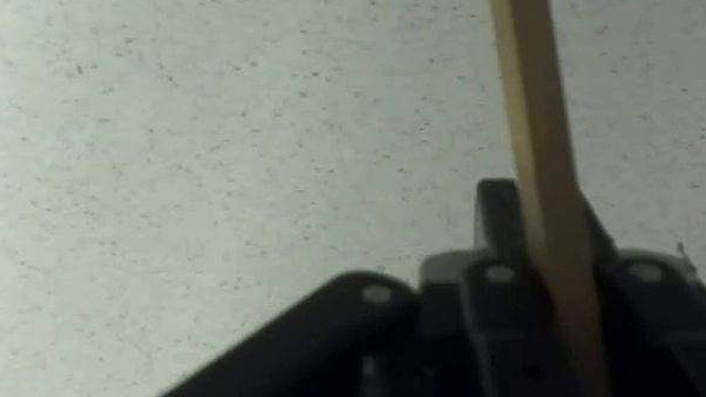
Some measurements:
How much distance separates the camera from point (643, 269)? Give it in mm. 129
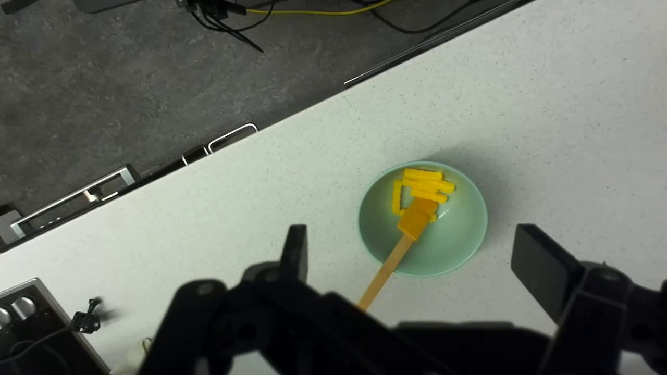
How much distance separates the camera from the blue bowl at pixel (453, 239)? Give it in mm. 528
